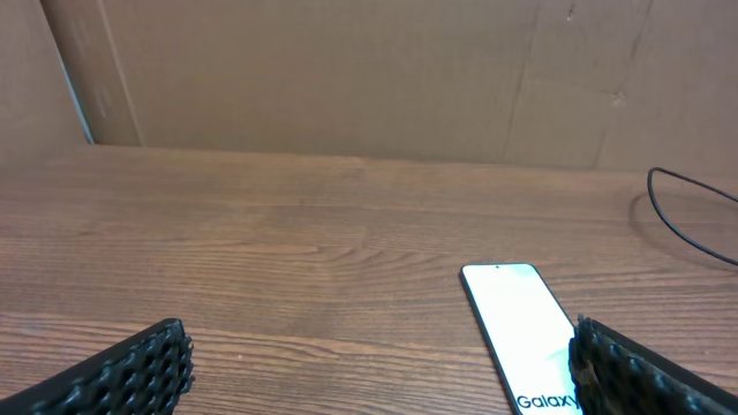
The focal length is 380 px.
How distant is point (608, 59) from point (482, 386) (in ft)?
1.610

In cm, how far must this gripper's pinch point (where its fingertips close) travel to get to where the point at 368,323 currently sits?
22.8

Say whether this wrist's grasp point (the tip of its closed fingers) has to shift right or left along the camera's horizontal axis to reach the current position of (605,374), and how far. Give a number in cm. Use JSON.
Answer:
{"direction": "right", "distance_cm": 5.3}

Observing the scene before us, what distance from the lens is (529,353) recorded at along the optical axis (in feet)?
0.922

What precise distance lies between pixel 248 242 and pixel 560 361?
0.314m

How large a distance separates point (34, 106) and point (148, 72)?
18.5 centimetres

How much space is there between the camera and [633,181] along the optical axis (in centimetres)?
56.4

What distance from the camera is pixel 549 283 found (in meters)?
0.361

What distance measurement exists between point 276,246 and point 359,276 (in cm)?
10.1

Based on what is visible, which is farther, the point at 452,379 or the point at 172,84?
the point at 172,84

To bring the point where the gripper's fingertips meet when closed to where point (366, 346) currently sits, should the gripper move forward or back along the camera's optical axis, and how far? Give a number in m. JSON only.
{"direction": "forward", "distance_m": 0.198}

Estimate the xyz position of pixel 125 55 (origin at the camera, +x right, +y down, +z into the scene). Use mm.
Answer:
(-399, -248, 605)

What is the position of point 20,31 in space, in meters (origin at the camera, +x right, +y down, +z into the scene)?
(-0.533, -0.269, 0.567)

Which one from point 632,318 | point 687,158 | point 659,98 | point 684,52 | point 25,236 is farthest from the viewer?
point 687,158

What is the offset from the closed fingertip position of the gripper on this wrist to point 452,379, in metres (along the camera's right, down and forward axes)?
(0.061, 0.090, 0.175)

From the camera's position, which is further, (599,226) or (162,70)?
(162,70)

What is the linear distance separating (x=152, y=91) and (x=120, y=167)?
0.150 metres

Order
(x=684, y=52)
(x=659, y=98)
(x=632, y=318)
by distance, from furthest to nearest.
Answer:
(x=659, y=98) > (x=684, y=52) > (x=632, y=318)

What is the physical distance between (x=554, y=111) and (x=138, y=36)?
2.145ft

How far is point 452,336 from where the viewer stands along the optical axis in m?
0.304

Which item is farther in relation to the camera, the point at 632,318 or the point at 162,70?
the point at 162,70

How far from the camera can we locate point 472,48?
1.742 feet

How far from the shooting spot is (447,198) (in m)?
0.504

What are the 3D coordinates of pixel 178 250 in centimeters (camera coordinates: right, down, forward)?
(-20.3, 4.5, 39.4)

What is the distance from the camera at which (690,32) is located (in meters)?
0.494

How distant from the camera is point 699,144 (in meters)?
0.566

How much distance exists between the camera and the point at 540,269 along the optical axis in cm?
38.0
